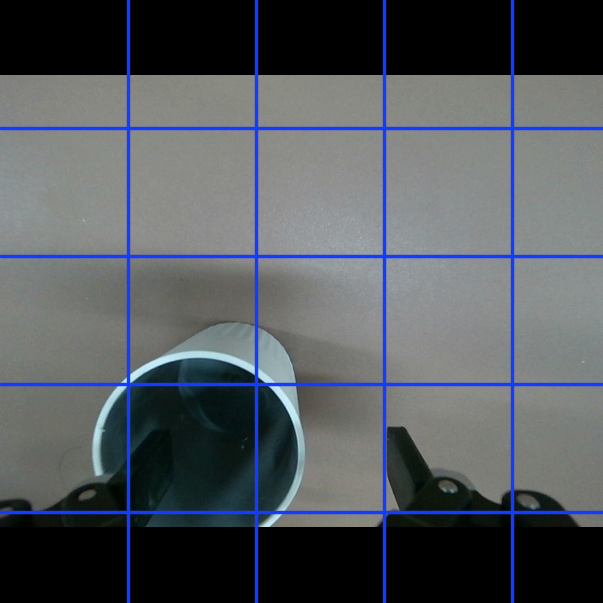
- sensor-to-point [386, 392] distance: 233 mm.
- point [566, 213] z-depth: 225 mm.
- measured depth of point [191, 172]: 217 mm.
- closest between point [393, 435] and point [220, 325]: Point [393, 435].
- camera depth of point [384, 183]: 220 mm.
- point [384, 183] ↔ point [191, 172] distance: 116 mm.
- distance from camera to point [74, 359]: 226 mm.
